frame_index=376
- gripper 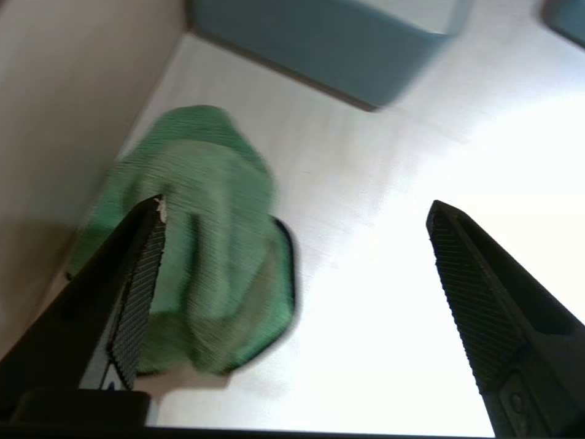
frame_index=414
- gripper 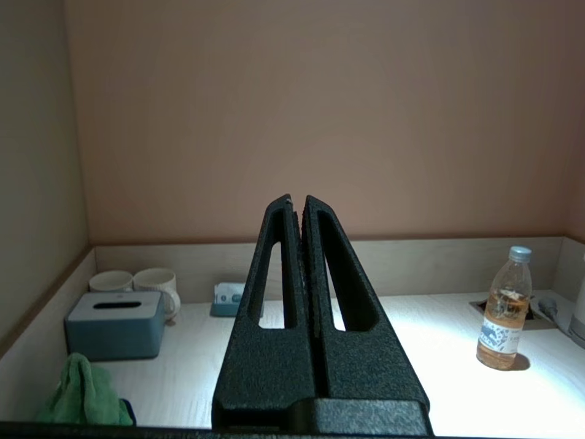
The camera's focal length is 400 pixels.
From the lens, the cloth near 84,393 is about 542 millimeters away.
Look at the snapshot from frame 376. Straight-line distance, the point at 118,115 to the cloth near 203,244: 124 millimeters.
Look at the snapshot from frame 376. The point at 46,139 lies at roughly 182 millimeters from the camera.
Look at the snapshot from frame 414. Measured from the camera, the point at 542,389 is 723 millimeters away.
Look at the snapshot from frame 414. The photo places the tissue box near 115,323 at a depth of 692 millimeters.
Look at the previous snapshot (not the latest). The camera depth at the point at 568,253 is 324 millimeters.
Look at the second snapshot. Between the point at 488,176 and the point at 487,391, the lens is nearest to the point at 487,391.
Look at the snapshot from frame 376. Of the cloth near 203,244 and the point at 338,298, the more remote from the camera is the point at 338,298.
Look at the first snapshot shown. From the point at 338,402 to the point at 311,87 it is 224 millimeters.
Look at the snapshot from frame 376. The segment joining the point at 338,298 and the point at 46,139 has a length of 199 millimeters.
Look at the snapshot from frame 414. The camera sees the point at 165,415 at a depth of 602 millimeters.
